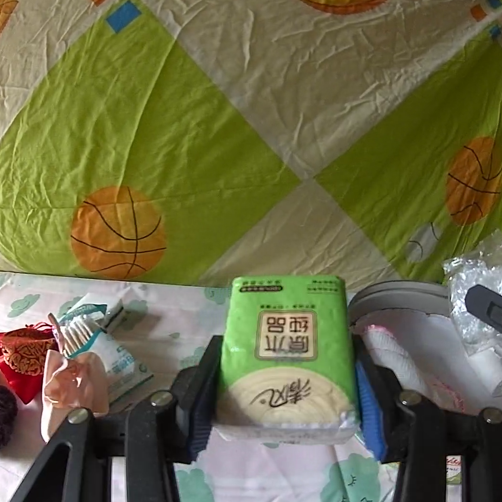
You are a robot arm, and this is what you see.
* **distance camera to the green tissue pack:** 3.8 inches.
